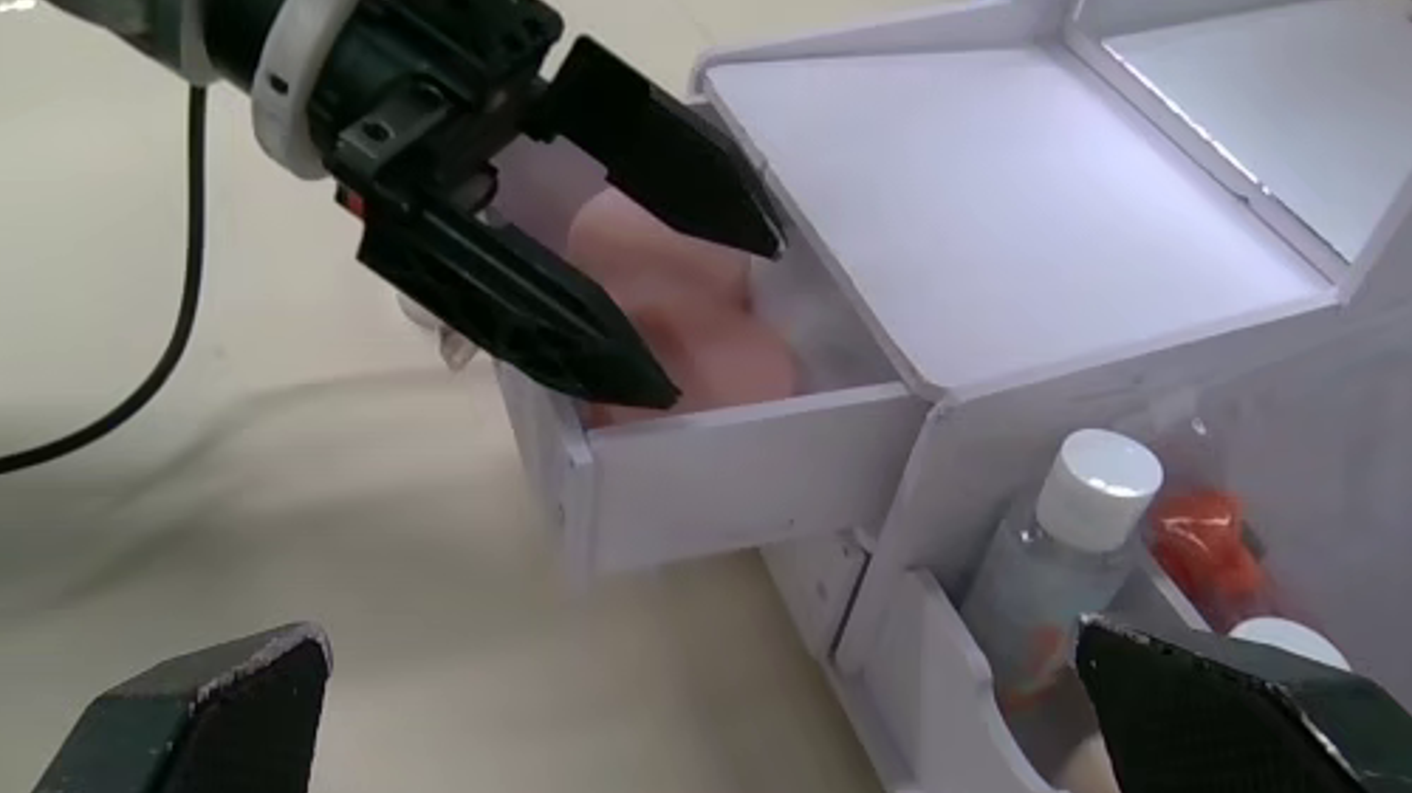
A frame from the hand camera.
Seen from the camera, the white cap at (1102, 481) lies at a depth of 248 mm.
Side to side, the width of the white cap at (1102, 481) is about 22 mm.
